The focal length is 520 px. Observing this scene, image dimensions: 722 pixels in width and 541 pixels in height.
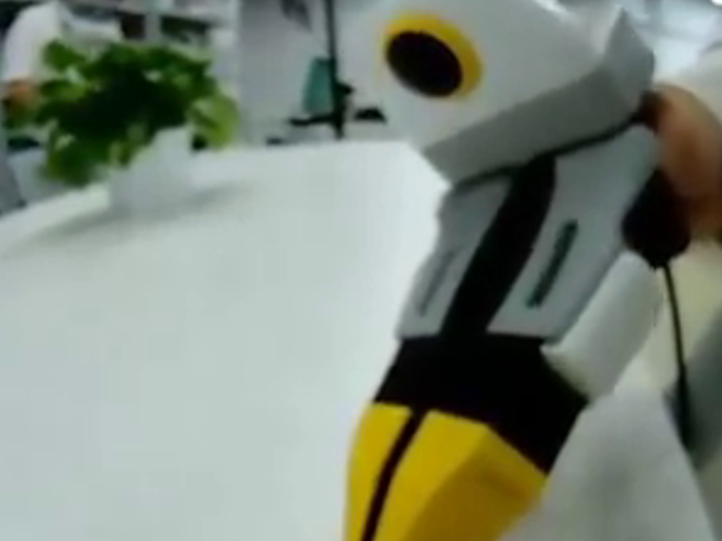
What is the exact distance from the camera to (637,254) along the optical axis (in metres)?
0.112

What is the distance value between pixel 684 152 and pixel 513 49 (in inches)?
2.73

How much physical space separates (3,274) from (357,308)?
0.462 m

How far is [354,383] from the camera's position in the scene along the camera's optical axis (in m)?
0.263

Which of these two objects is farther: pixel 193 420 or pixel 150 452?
pixel 193 420

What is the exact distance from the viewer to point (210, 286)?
41.9cm

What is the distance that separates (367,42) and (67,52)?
75.4 cm

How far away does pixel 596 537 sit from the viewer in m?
0.156

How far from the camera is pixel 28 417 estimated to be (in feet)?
0.766

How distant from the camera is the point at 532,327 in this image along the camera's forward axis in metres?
0.109

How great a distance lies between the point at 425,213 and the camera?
646mm

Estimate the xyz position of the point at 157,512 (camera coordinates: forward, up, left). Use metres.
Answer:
(0.172, -0.091, 0.079)

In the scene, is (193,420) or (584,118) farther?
(193,420)

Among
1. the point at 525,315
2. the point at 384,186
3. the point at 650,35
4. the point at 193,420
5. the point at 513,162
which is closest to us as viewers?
the point at 525,315

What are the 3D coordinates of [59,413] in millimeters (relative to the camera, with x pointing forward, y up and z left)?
(238, -71, 163)

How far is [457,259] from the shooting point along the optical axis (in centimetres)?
15.5

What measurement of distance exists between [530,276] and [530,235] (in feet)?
0.090

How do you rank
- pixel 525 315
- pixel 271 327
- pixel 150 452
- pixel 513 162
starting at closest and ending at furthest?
pixel 525 315 < pixel 513 162 < pixel 150 452 < pixel 271 327

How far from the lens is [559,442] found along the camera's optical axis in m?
0.105

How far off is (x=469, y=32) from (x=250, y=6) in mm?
5599

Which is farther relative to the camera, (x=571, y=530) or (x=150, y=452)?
(x=150, y=452)

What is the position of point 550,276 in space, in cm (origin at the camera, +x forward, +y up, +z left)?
(11.6, 0.0, -4.4)

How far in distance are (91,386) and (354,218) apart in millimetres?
415
